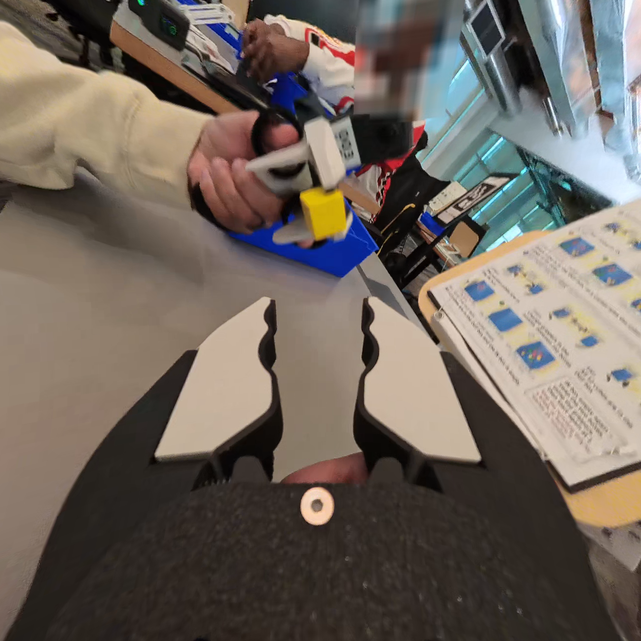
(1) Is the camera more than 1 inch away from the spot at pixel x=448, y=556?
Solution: Yes.
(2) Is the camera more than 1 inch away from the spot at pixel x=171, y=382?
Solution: Yes.
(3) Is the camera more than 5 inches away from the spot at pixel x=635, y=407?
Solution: Yes.
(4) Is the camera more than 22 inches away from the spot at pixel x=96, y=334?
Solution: No.
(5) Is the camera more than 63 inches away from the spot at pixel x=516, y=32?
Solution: Yes.
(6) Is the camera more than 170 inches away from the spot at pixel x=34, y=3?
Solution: No.
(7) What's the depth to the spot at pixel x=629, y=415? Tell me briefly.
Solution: Close to 11.3 inches.
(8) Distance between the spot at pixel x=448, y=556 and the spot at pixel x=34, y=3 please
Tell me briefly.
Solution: ~168.2 inches
